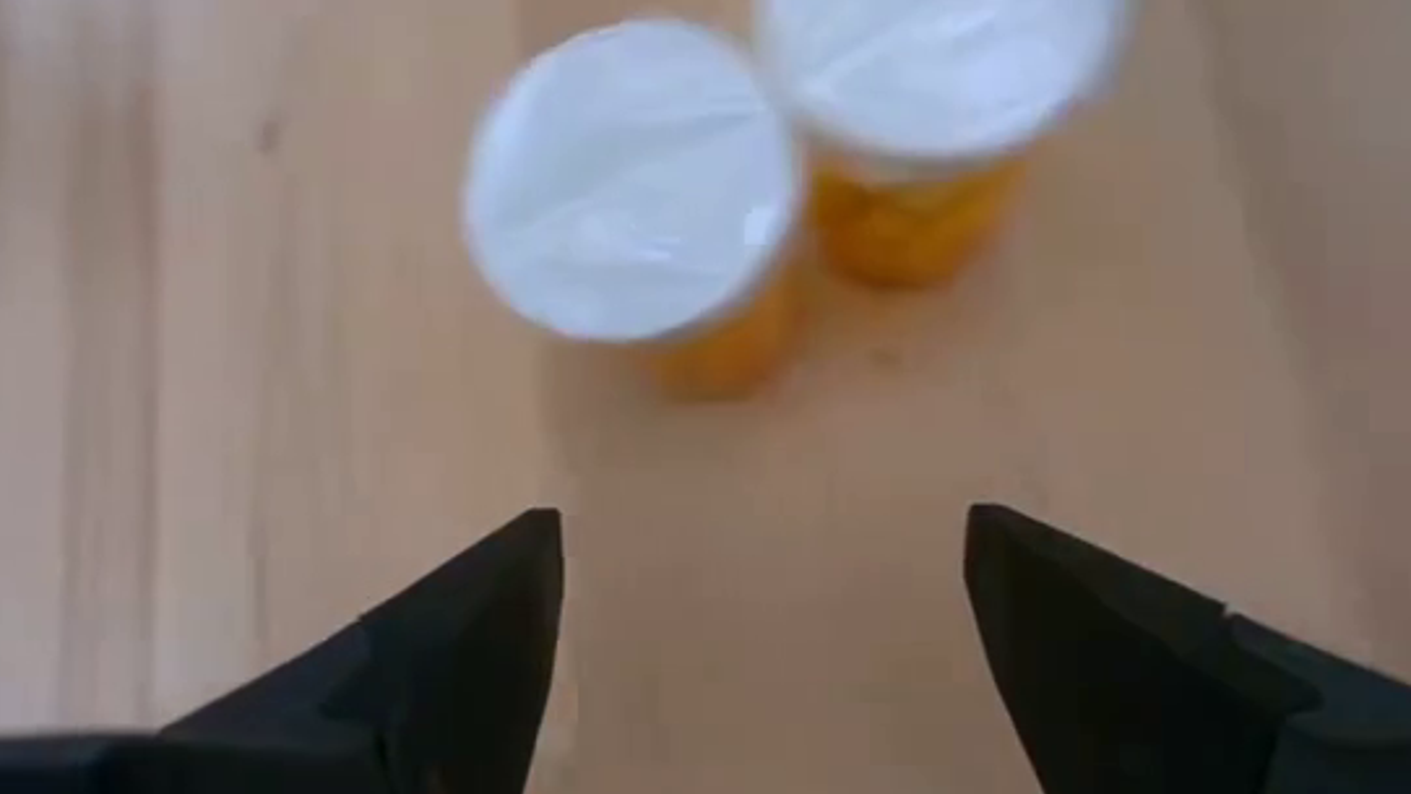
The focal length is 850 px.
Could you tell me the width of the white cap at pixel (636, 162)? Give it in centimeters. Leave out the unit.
4.3
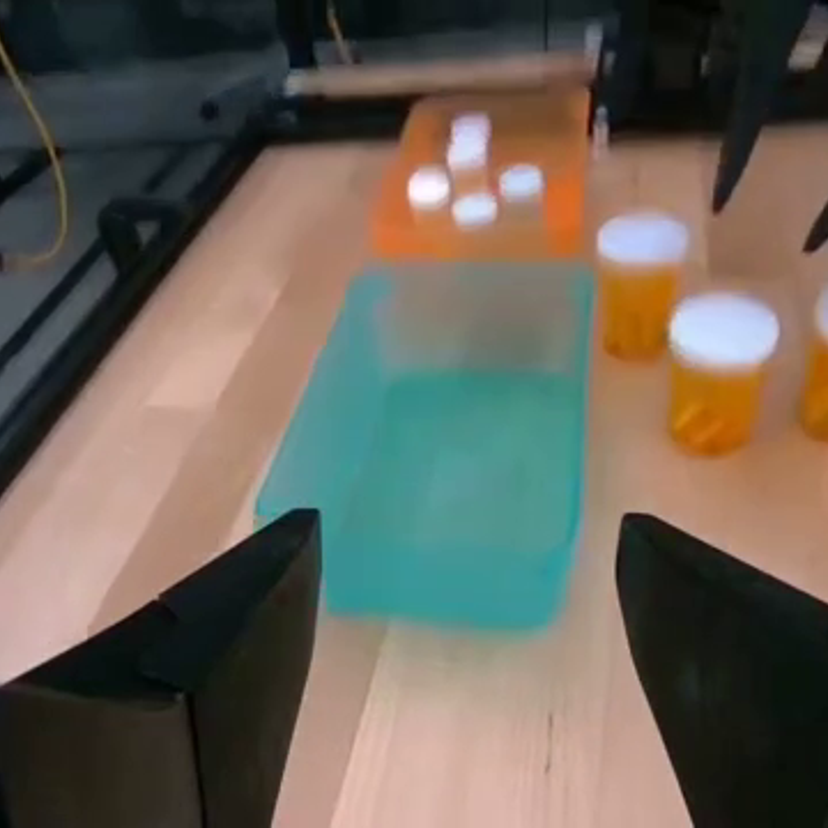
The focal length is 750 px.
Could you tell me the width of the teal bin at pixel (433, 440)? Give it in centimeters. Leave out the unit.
14.8
